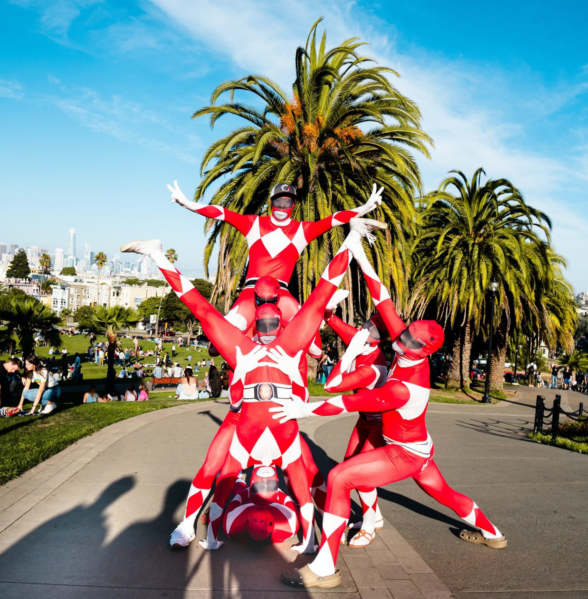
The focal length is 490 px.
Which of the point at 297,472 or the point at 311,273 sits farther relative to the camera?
the point at 311,273

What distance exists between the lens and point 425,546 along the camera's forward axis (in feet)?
15.7

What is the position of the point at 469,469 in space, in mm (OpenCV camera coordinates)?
(2759, 2668, 7707)

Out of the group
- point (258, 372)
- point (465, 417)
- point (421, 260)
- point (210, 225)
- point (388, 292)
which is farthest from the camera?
point (421, 260)

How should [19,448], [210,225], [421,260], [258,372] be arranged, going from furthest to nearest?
[421,260], [210,225], [19,448], [258,372]

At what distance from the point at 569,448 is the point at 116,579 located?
878 centimetres

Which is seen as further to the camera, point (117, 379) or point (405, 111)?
point (117, 379)

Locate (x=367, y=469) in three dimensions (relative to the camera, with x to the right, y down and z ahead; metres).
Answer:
(0.61, 1.43, 4.12)

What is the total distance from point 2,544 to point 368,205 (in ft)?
14.9

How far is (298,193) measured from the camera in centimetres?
1488

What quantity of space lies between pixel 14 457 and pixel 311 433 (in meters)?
5.37

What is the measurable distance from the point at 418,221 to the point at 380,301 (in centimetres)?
1220

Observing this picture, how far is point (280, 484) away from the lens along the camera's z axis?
6.57 metres

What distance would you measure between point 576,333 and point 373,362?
59162 millimetres

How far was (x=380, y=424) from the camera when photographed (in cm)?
492

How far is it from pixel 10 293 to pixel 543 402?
172ft

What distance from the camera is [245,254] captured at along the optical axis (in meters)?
14.8

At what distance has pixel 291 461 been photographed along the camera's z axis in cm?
426

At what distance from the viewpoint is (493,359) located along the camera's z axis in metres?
20.5

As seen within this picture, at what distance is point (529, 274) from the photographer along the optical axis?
17.4m

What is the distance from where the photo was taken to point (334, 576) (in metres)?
3.84

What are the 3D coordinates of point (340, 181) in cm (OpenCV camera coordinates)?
(144, -360, 1502)

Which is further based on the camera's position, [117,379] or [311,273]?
[117,379]
